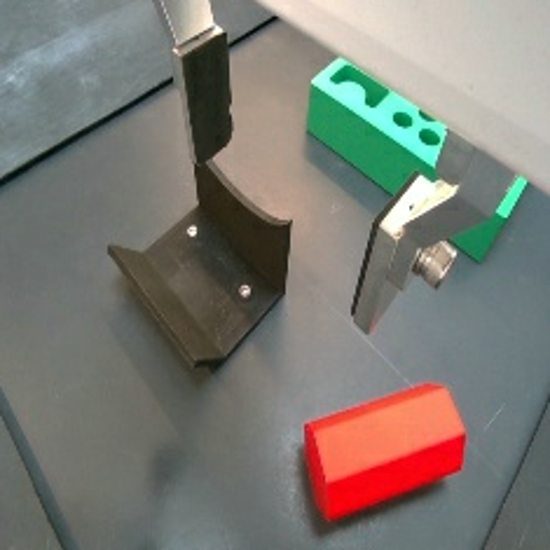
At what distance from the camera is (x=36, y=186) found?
39.3 centimetres

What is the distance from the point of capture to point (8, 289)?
331mm

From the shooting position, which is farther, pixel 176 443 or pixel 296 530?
pixel 176 443

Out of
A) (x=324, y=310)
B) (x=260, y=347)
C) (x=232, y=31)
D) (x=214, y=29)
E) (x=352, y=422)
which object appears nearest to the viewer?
(x=214, y=29)

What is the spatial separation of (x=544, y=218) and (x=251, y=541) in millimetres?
395

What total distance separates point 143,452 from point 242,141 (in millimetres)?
288

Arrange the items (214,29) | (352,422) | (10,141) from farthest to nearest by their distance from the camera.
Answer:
1. (10,141)
2. (352,422)
3. (214,29)

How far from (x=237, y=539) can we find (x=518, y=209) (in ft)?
1.279

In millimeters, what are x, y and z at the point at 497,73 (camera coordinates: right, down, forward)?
(35, -24, 59)

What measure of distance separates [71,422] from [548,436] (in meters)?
0.367

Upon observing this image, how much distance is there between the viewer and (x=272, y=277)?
335 mm

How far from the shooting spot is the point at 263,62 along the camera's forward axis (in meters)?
0.528

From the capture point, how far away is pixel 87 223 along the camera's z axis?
0.372m

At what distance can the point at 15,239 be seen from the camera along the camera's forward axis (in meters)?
0.358

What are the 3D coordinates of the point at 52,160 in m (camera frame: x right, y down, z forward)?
(-0.257, -0.100, 0.414)

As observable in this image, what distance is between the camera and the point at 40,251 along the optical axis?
353mm

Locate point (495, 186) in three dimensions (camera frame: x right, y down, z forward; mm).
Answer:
(52, -16, 87)

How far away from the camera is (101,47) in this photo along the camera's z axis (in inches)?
17.38

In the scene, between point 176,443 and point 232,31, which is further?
point 232,31

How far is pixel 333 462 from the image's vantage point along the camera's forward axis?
0.232m

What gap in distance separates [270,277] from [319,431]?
128mm

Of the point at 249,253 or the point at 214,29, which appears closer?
the point at 214,29

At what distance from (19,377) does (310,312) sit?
0.821ft
